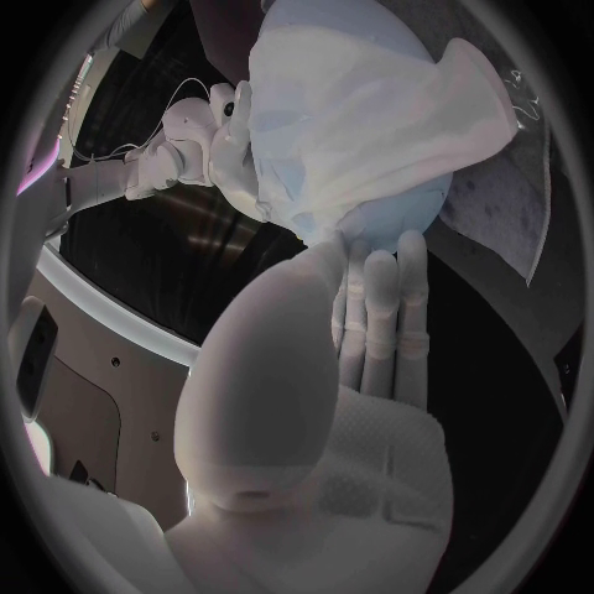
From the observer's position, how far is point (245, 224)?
1127 mm

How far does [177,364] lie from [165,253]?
2.561 ft

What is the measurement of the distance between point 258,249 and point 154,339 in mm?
1137

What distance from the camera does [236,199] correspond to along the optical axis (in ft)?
0.657

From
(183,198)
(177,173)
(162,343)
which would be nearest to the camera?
(177,173)

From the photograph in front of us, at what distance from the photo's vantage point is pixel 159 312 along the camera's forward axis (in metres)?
1.222

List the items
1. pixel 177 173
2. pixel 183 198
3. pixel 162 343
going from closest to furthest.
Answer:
pixel 177 173 → pixel 183 198 → pixel 162 343

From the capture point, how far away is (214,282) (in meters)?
1.266

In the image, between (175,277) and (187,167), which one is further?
(175,277)

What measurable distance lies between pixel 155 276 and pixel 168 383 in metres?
0.715

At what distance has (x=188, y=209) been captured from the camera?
95.0 cm

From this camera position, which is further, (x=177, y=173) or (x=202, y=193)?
(x=202, y=193)

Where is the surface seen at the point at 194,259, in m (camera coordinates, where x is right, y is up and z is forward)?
(-0.791, 0.237, 1.128)

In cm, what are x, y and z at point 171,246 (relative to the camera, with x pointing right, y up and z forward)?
(-94.8, 30.6, 102.0)

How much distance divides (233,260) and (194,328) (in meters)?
0.697

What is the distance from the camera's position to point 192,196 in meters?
0.916

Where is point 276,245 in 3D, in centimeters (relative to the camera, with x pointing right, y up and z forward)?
(-16.2, 31.1, 121.3)

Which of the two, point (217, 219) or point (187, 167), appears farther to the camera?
point (217, 219)

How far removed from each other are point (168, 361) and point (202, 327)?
1.350 feet

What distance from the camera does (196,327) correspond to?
1.414 metres

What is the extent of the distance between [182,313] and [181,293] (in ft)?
0.584

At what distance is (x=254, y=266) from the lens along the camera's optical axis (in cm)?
129.2

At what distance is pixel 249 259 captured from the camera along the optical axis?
1254mm
